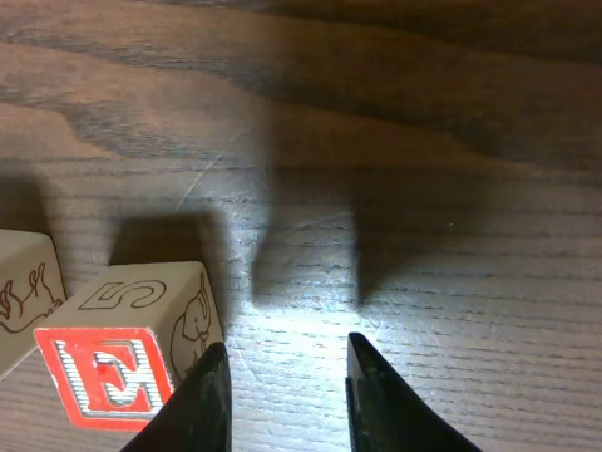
Figure out whether the point at (368, 55) or the point at (33, 296) is nearer the camera.
(A) the point at (368, 55)
(B) the point at (33, 296)
(A)
Figure out whether the point at (128, 151) or the point at (195, 416) is nearer the camera.
(A) the point at (128, 151)
(B) the point at (195, 416)
(B)
Estimate the true distance between the point at (497, 244) and the point at (195, 416).
(A) 4.1 cm
(B) 7.5 cm
(C) 13.5 cm
(D) 2.3 cm
(B)
Depth reading at the point at (138, 48)?
(A) 76.5 cm
(B) 37.4 cm
(C) 8.9 cm
(D) 18.3 cm
(C)
Determine the distance from the point at (368, 55) to the point at (138, 48).
(A) 2.4 cm
(B) 5.1 cm
(C) 0.6 cm
(D) 1.2 cm
(B)
